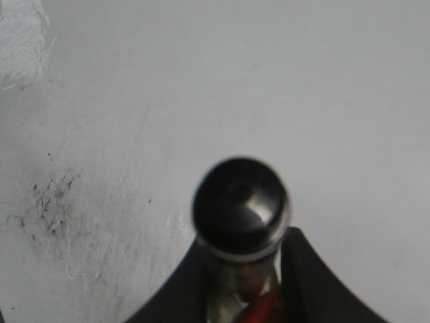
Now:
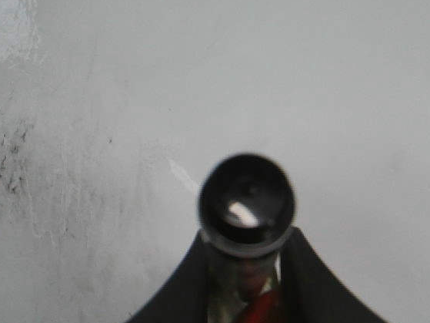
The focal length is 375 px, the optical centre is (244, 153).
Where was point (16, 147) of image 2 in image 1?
[61, 193]
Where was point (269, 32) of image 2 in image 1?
[298, 132]
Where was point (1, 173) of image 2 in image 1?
[43, 214]
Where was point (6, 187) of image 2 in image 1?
[47, 228]
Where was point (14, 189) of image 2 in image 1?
[54, 231]
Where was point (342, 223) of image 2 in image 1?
hidden
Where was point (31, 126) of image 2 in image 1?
[78, 175]
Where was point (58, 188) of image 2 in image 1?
[96, 236]
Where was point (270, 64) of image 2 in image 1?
[296, 158]
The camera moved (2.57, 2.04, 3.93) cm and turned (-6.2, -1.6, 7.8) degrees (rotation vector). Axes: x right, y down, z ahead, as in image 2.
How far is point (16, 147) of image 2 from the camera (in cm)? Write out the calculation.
Same point in image 1: (61, 193)
Lens distortion: small
With the camera's turn undone = (61, 193) rotated by (6.2, 1.6, -7.8) degrees = (80, 175)
Disparity in x = 80 − 16 = 64 px
Pixels from centre = 80 − 244 = -164 px
Depth = (focal length × move right − pixels from centre × move ahead) ÷ disparity = (375 × 2.57 − (-164) × 3.93) ÷ 64 = (963.75 − (-644.52)) ÷ 64 = 1608.27 ÷ 64 = 25.1 cm
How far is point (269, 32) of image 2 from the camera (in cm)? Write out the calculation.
Same point in image 1: (298, 132)
Lens distortion: small
With the camera's turn undone = (298, 132) rotated by (6.2, 1.6, -7.8) degrees = (303, 83)
Disparity in y = 83 − 32 = 51 px
Pixels from centre = 83 − 153 = -70 px
Depth = (focal length × move down − pixels from centre × move ahead) ÷ disparity = (375 × 2.04 − (-70) × 3.93) ÷ 51 = (765 − (-275.1)) ÷ 51 = 1040.1 ÷ 51 = 20.4 cm
